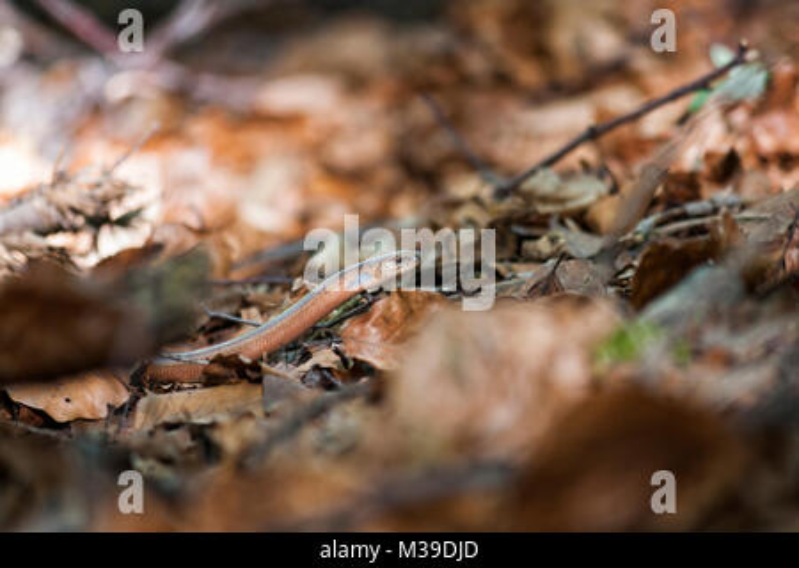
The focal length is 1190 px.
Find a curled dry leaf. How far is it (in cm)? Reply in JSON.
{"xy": [625, 465], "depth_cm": 33.2}
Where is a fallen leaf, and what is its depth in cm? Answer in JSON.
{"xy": [496, 373], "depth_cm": 34.4}
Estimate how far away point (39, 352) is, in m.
0.392
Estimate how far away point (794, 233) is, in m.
0.465
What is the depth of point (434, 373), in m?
0.343
